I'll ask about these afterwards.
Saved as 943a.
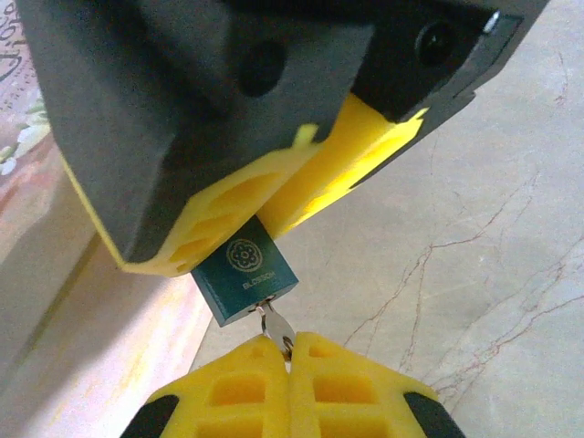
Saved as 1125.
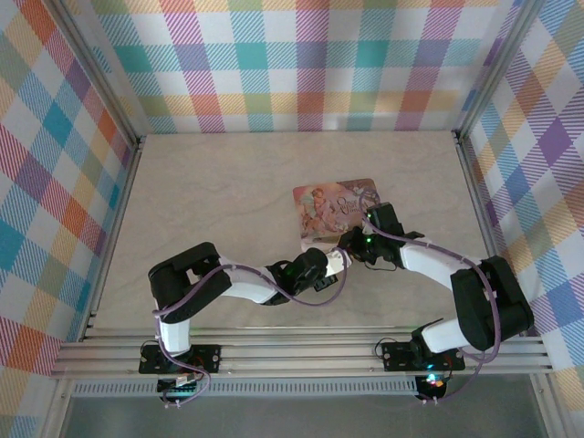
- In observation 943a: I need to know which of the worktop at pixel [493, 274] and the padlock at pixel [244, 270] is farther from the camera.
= worktop
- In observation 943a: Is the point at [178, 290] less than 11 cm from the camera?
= No
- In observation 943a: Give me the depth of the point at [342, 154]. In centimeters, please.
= 7.1
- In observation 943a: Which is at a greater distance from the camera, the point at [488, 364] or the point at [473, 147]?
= point at [473, 147]
